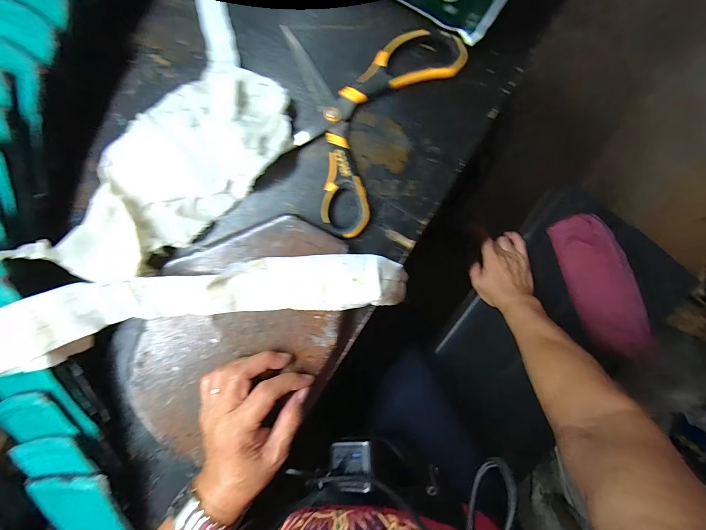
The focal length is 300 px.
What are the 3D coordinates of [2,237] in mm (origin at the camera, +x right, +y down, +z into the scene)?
(-302, -24, 258)

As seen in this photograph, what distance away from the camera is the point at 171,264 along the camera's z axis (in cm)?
28.2

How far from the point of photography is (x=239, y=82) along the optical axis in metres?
0.263

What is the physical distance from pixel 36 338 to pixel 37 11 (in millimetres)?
263

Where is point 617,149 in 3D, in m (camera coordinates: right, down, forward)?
(0.908, -0.397, 1.028)

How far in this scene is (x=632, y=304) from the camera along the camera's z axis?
1.429 ft

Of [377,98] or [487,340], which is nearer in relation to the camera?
[377,98]

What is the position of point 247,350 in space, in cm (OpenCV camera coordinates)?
(-10.3, 8.3, 29.2)

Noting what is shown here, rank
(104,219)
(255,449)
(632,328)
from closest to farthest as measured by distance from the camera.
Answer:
1. (255,449)
2. (104,219)
3. (632,328)

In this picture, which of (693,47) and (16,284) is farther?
(693,47)

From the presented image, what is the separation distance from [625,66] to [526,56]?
3.807 feet

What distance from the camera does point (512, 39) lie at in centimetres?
26.4

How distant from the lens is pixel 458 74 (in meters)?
0.260

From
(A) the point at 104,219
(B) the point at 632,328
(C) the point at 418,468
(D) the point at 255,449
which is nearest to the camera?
(D) the point at 255,449

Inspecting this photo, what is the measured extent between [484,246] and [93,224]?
50.7cm

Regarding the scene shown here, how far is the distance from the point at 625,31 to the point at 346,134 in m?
1.292

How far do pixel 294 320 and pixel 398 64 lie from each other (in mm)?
250

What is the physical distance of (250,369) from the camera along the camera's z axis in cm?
26.1

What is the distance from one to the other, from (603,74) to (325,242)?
130.5cm

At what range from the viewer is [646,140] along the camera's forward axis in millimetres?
1052

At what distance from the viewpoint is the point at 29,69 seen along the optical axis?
0.232m

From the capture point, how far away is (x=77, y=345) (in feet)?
0.948
